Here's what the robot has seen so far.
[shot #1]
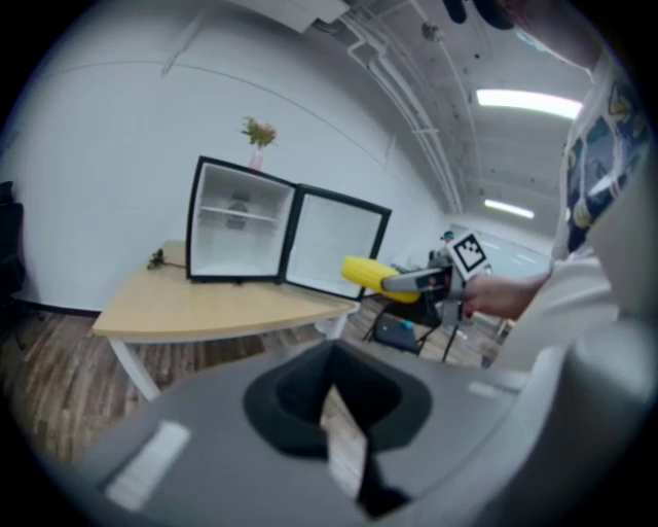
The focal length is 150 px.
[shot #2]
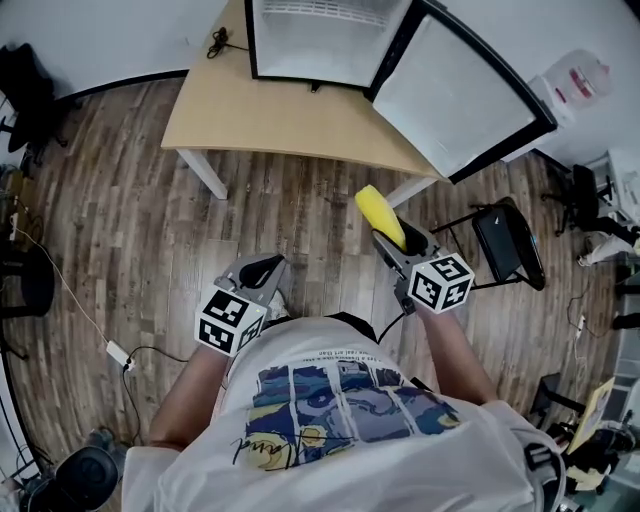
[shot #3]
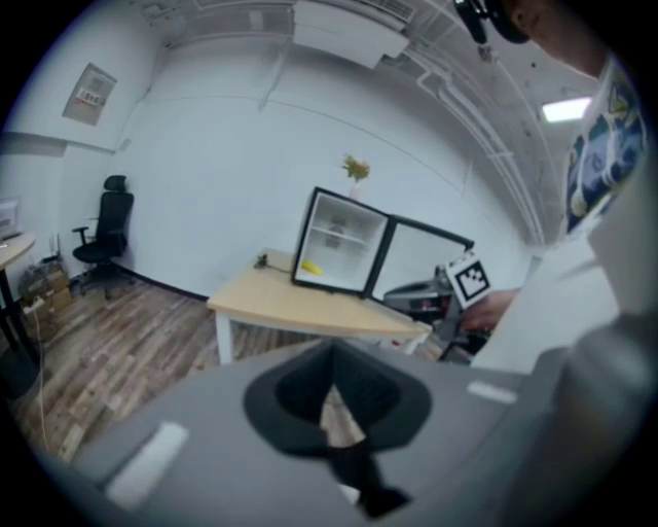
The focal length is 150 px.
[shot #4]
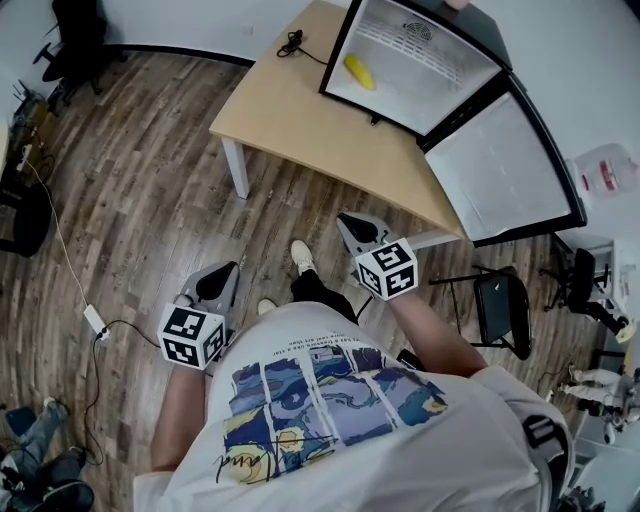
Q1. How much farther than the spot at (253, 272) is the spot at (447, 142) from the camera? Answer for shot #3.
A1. 709 mm

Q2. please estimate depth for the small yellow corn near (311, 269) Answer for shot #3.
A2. 851 mm

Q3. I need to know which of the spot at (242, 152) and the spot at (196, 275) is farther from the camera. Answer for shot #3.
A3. the spot at (196, 275)

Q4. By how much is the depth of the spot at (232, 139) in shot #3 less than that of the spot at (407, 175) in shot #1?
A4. 1414 mm

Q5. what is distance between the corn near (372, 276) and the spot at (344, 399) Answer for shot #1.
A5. 203 mm

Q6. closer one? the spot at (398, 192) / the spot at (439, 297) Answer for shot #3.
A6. the spot at (439, 297)

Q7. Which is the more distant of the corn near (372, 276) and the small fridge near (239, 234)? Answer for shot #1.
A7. the small fridge

